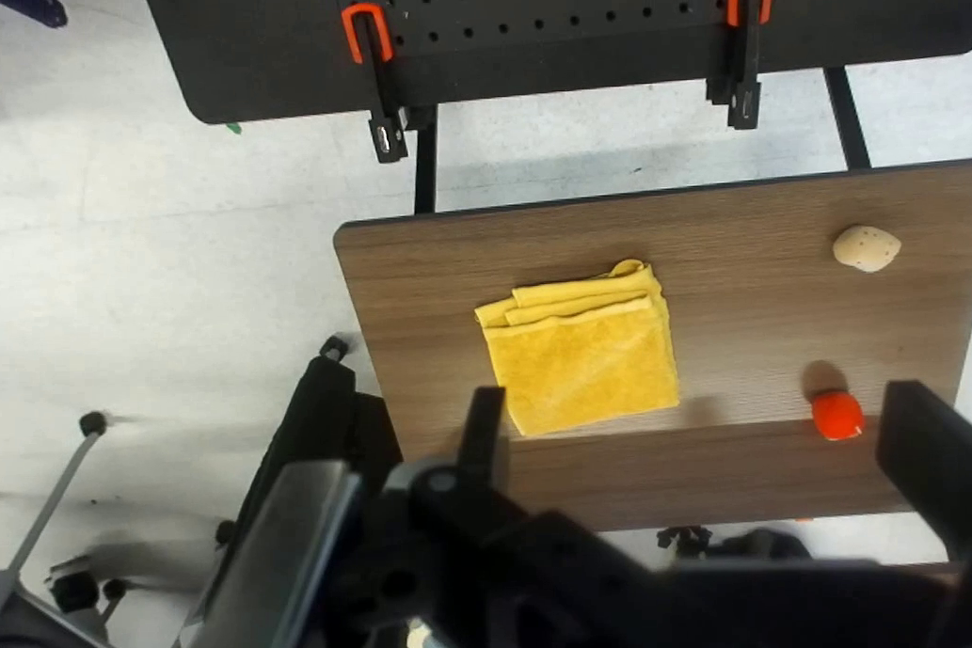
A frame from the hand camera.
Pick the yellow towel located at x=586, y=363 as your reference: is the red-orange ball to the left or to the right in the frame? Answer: right
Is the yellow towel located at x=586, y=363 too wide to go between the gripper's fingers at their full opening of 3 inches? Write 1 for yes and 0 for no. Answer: 1
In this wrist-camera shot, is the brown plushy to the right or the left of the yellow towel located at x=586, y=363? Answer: right
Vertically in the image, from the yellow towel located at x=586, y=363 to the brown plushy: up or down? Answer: up
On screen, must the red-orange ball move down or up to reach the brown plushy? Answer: up
